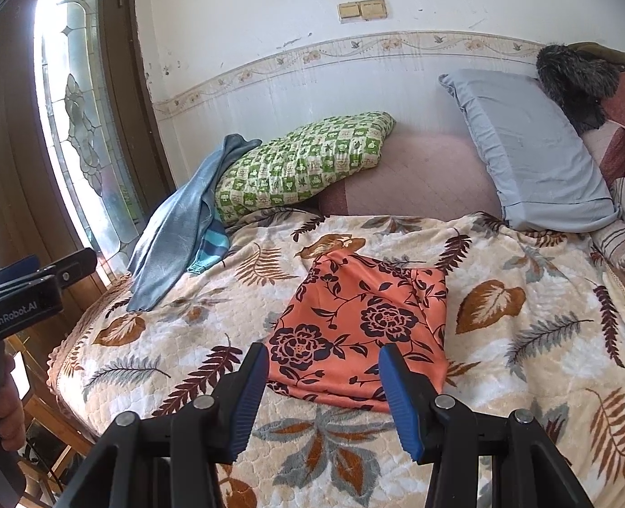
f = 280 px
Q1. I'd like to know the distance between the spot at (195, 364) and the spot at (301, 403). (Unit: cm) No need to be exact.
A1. Taking depth into account, the spot at (195, 364) and the spot at (301, 403) are 19cm apart.

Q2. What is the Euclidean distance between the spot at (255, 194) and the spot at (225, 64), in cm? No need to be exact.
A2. The actual distance between the spot at (255, 194) and the spot at (225, 64) is close to 74cm.

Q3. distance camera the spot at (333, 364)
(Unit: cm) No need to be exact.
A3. The spot at (333, 364) sits 32cm from the camera.

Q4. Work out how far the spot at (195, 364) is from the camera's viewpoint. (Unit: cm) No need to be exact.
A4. Measured from the camera, the spot at (195, 364) is 39cm away.

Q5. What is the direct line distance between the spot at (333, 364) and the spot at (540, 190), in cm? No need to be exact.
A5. Measured in 3D, the distance from the spot at (333, 364) to the spot at (540, 190) is 59cm.

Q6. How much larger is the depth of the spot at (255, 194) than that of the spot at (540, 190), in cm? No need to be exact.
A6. The depth gap between the spot at (540, 190) and the farther spot at (255, 194) is 29cm.

